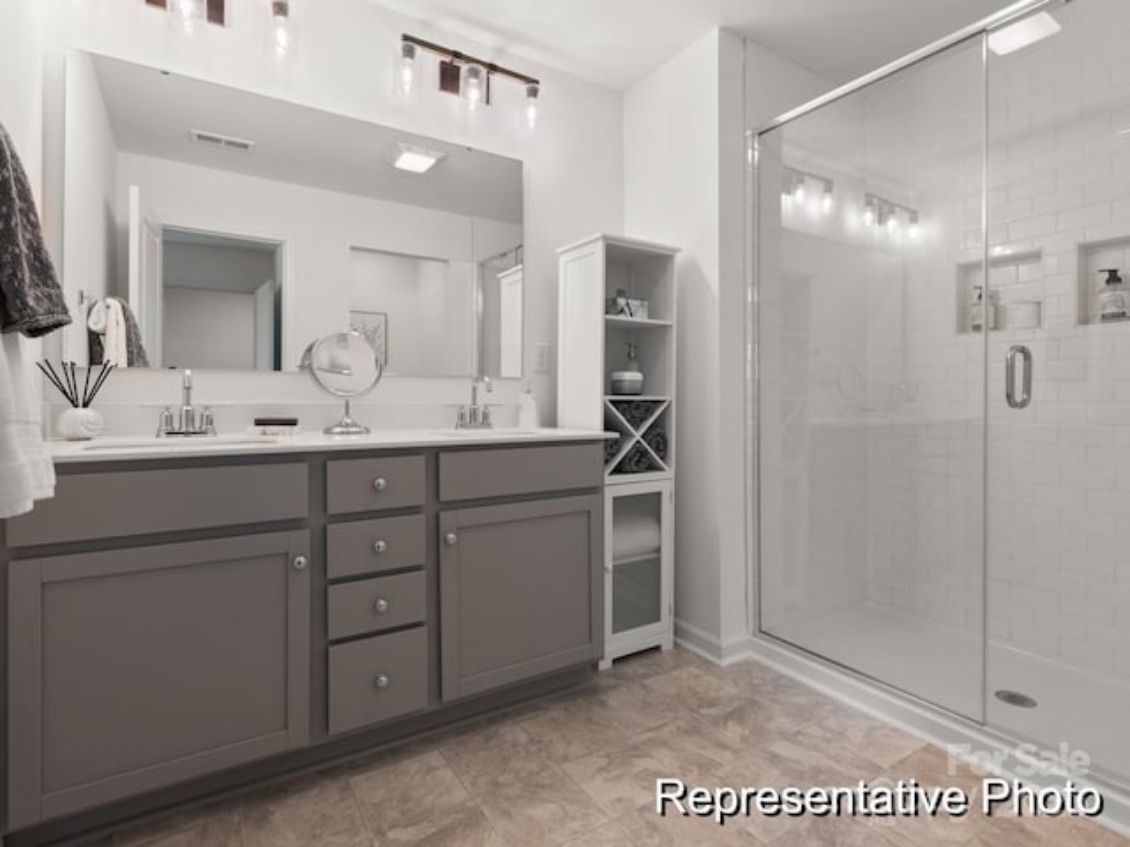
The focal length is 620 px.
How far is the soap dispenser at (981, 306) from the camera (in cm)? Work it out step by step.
Endpoints: (980, 285), (980, 331)
Physical size ≈ 15.1 cm
Size in the image = 331 − 285 = 46 px
Distance = focal length × physical size / size in the image = 620 × 15.1 / 46 = 203.5 cm
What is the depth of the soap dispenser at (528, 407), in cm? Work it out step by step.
Endpoints: (529, 380), (529, 428)
Physical size ≈ 19.8 cm
Size in the image = 428 − 380 = 48 px
Distance = focal length × physical size / size in the image = 620 × 19.8 / 48 = 255.8 cm
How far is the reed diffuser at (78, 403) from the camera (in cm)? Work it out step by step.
Endpoints: (73, 361), (73, 441)
Physical size ≈ 22.7 cm
Size in the image = 441 − 361 = 80 px
Distance = focal length × physical size / size in the image = 620 × 22.7 / 80 = 175.9 cm
